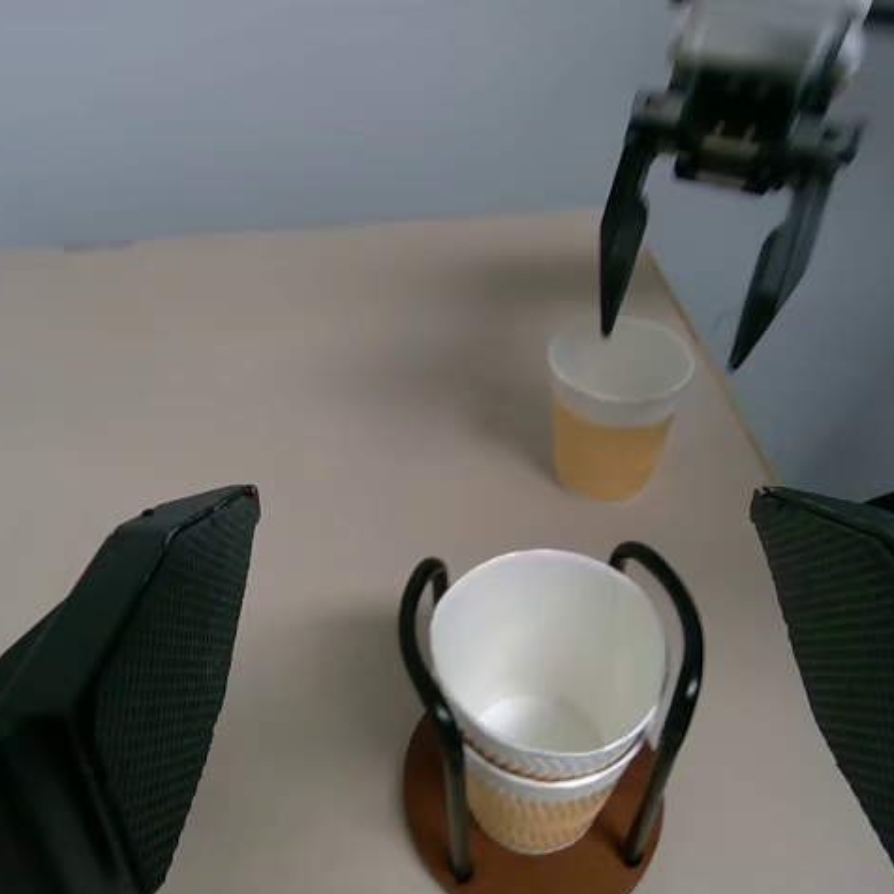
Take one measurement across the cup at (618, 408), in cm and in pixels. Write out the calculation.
Actual size: about 6.0 cm
Edge pixels: (553, 412), (677, 405)
Size in pixels = sqrt((677 - 553)^2 + (412 - 405)^2) = 124 px
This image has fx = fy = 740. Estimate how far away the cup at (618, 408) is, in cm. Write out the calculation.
Depth = focal length * actual size / size in pixels = 740 * 6.0 / 124 = 35.8 cm
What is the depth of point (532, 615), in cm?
27.5
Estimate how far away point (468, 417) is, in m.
0.459
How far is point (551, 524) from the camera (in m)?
0.400
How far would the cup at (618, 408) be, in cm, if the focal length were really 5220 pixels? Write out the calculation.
Depth = focal length * actual size / size in pixels = 5220 * 6.0 / 124 = 252.6 cm
